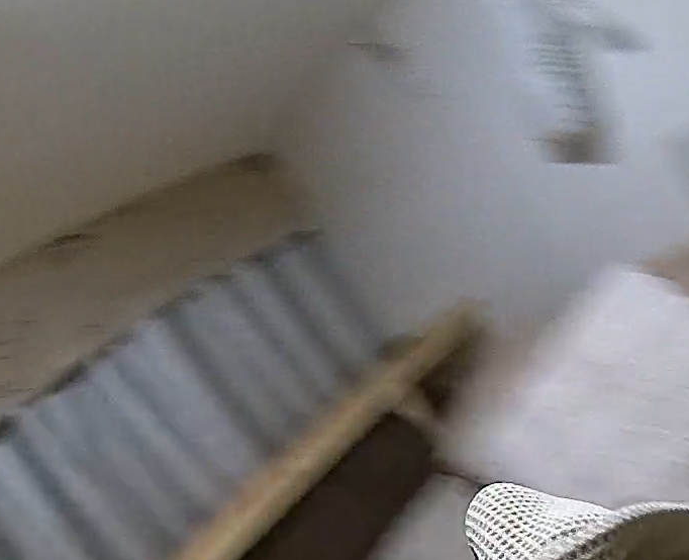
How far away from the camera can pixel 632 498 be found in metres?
0.61

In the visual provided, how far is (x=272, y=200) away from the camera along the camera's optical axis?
5.242 feet

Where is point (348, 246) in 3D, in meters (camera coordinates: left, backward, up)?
(-0.007, -1.571, 0.085)

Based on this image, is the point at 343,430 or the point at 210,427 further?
the point at 210,427

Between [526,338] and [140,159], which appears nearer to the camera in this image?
[526,338]

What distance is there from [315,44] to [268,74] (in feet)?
0.37

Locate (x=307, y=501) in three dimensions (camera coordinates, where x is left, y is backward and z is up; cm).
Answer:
(6.8, -96.5, -35.1)

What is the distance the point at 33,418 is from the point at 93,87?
1.884 feet

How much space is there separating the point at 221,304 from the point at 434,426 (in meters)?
0.56

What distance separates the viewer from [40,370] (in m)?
1.08

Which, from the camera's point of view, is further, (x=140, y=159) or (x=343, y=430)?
(x=140, y=159)

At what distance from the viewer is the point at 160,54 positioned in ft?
3.18

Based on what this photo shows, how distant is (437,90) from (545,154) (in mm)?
265

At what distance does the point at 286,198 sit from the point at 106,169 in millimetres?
551

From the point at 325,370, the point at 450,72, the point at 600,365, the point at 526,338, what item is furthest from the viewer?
the point at 325,370

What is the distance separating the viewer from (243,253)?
1.48 m

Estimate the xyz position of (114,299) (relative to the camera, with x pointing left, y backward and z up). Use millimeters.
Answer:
(479, -1236, -17)

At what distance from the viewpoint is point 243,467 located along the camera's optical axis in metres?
1.24

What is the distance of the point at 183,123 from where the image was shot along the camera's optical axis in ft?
4.06

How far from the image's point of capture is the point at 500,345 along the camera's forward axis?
1.39m

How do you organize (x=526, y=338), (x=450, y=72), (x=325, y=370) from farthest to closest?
1. (x=325, y=370)
2. (x=450, y=72)
3. (x=526, y=338)

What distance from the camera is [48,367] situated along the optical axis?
109.3 centimetres

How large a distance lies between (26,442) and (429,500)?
74.3 centimetres
